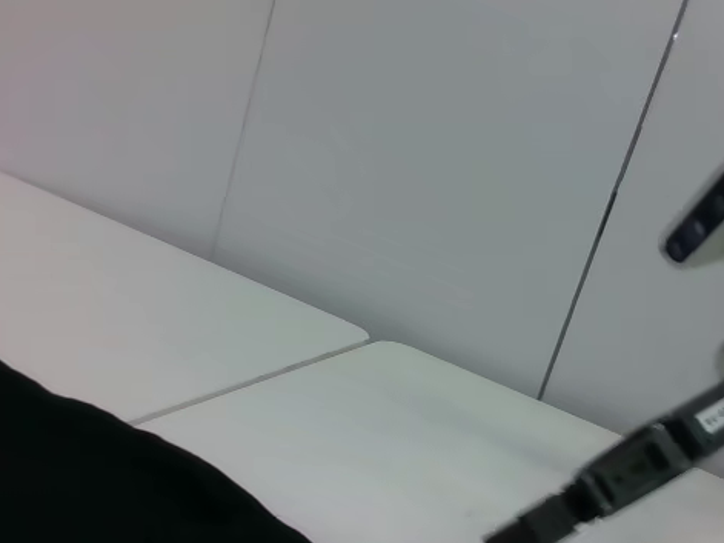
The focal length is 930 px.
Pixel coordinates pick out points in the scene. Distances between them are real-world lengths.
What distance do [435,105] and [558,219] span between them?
0.161 metres

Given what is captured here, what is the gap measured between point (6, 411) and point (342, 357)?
0.351 meters

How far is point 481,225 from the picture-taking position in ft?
2.964

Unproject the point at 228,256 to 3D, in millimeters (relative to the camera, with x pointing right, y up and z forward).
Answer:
(-144, 17, 1008)

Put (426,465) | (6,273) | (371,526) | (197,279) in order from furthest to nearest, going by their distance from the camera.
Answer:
(197,279)
(6,273)
(426,465)
(371,526)

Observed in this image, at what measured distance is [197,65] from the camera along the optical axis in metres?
0.992

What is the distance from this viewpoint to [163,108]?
39.83 inches

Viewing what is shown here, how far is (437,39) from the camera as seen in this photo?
901 mm

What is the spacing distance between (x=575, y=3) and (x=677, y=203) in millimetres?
201

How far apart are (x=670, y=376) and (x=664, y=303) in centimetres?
6.7

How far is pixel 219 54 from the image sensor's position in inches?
38.64

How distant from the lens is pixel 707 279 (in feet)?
2.737

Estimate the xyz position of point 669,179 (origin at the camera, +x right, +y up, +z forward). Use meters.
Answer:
(0.273, 0.082, 0.838)

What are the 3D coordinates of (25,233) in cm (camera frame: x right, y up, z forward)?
(-32.0, 3.6, 89.9)

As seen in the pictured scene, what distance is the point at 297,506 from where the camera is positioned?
532 millimetres

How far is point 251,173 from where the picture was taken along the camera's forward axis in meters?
0.986

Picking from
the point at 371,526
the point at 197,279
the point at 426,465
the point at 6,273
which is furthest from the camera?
the point at 197,279

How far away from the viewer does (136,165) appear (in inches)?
40.63

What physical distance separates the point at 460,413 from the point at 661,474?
1.186 ft

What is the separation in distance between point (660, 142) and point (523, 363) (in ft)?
0.787

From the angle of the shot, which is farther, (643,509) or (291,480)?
(643,509)

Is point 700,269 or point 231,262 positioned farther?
point 231,262

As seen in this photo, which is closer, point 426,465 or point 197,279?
point 426,465
